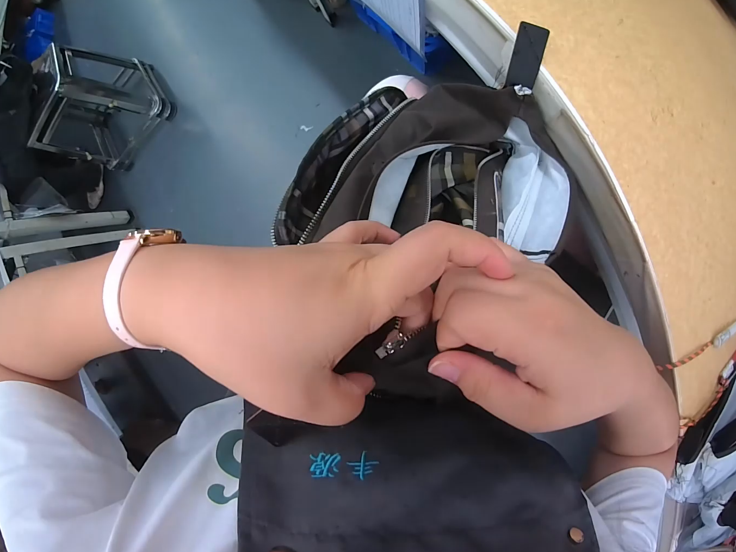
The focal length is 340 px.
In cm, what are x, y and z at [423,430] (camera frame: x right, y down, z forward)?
(3.6, 9.7, 19.4)

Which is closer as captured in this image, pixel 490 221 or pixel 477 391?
pixel 477 391

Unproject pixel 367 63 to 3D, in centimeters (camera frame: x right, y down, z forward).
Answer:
(0.8, -64.2, 86.7)

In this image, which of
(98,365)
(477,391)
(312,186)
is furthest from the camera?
(98,365)

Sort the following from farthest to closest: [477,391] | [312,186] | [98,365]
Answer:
[98,365], [312,186], [477,391]

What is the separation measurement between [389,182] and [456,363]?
5.60 inches

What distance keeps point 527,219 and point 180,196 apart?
1204 mm

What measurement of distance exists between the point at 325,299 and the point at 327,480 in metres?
0.111

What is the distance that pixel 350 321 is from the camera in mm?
115

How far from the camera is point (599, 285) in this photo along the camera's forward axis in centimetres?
40.5

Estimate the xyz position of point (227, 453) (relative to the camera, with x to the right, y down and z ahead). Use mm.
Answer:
(-79, 103, 161)

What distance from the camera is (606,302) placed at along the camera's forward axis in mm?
404

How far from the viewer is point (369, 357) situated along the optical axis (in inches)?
6.08

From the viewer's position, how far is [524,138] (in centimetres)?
25.5

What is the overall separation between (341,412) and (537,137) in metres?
0.250

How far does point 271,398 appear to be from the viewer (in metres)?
0.110

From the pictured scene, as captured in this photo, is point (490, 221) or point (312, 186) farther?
point (312, 186)

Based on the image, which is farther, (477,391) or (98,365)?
(98,365)

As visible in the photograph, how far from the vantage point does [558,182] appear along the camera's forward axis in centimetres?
23.3

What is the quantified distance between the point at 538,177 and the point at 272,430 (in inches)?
10.88

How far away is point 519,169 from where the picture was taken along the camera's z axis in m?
0.251

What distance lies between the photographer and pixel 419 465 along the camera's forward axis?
0.572 feet

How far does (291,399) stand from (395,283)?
2.19 inches
